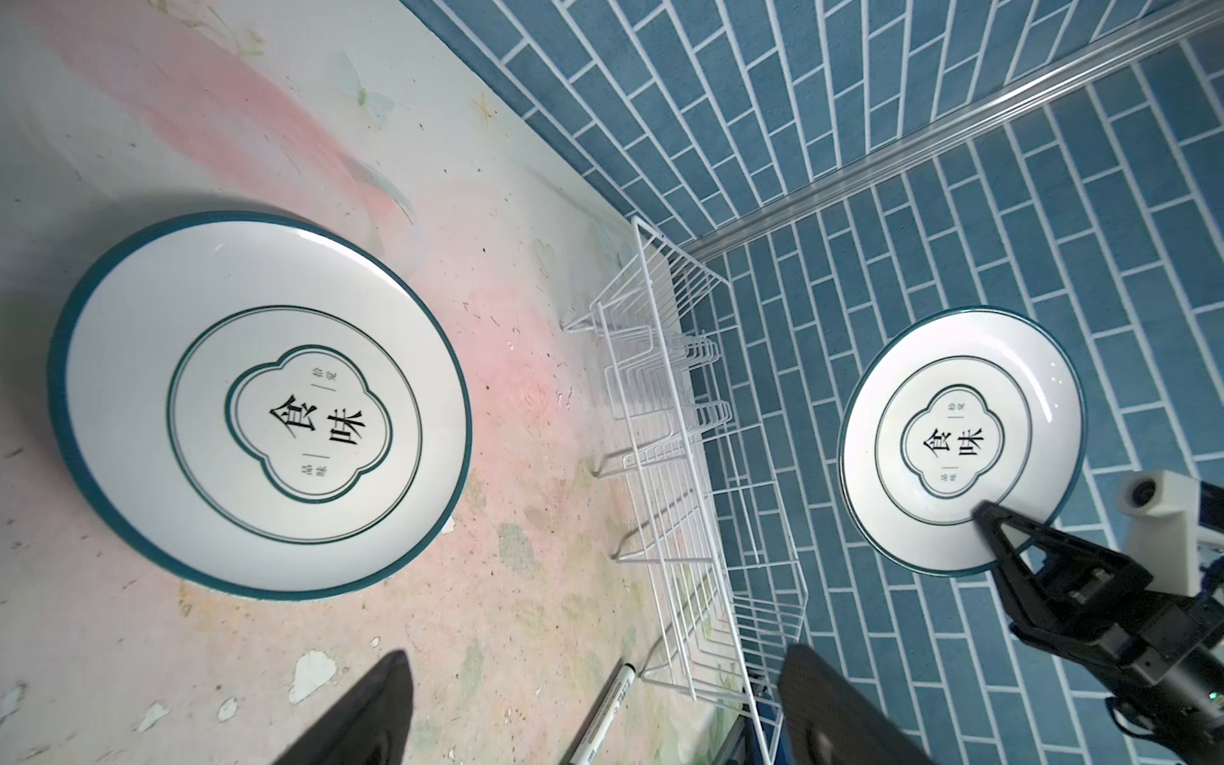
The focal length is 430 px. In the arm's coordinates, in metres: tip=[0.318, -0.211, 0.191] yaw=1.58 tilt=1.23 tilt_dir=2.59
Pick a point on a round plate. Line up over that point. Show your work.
Round plate: at (962, 428)
Going straight down, the gripper lands at: (238, 661)
Offset right in the image ≈ 0.284 m
Offset up in the image ≈ 0.129 m
Image right, in the arm's axes = (cos(yaw), sin(yaw)) = (cos(1.58), sin(1.58)) = (-0.009, 1.000)
Image up, in the arm's axes = (-sin(yaw), cos(yaw)) = (-1.000, -0.009)
Move = offset right × image right + offset up × image up = 0.284 × (-0.009, 1.000) + 0.129 × (-1.000, -0.009) = (-0.132, 0.283) m
Target = tip + move = (0.318, -0.211) + (-0.132, 0.283) = (0.186, 0.072) m
Length of the move = √((-0.132)² + 0.283²) = 0.312 m
Lined up already (within 0.02 m)? 0.312 ≥ 0.02, so no
